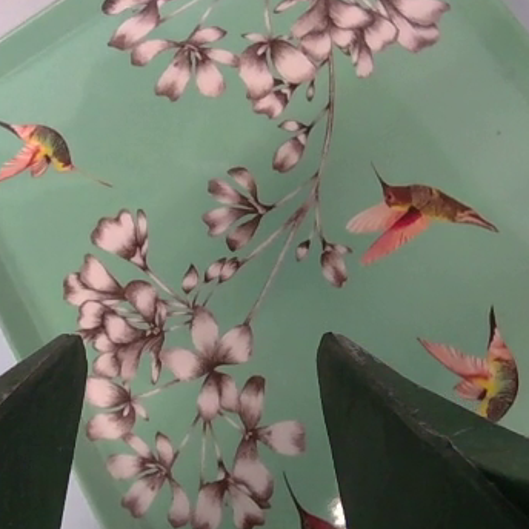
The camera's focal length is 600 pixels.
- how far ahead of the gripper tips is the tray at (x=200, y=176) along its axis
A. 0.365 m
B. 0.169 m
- B
